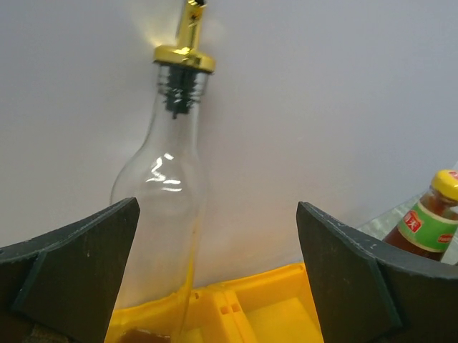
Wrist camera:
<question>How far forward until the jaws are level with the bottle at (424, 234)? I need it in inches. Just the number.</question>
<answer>1.2</answer>
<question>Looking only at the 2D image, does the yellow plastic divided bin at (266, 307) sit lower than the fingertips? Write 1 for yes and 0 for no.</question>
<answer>1</answer>
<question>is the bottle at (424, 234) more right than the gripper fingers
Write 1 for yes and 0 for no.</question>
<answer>1</answer>
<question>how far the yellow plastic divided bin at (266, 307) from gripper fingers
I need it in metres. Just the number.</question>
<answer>0.213</answer>
